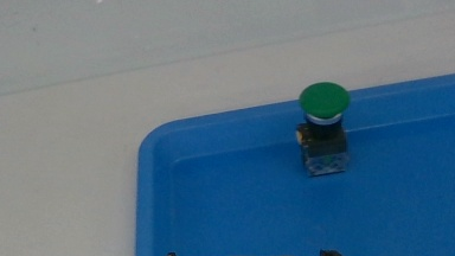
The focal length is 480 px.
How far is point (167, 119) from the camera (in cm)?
49.2
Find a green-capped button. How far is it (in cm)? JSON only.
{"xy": [324, 98], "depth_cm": 35.8}
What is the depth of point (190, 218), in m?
0.392
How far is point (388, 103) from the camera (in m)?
0.422
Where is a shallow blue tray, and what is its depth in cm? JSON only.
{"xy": [453, 208], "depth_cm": 36.2}
